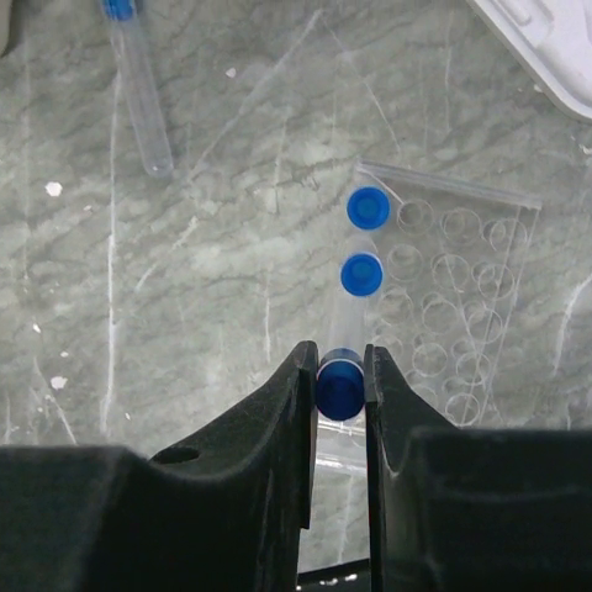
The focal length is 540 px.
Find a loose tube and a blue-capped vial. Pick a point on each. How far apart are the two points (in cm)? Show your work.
Loose tube: pixel (141, 105), depth ~ 22.7 cm
Blue-capped vial: pixel (339, 389), depth ~ 13.1 cm
Difference across the image ~ 13.7 cm
Depth difference = 22.7 - 13.1 = 9.6 cm
Distance = sqrt(difference across the image**2 + depth difference**2) = sqrt(13.7**2 + 9.6**2) = 16.7 cm
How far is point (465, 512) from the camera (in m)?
0.032
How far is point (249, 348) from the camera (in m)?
0.259
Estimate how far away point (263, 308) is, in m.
0.255
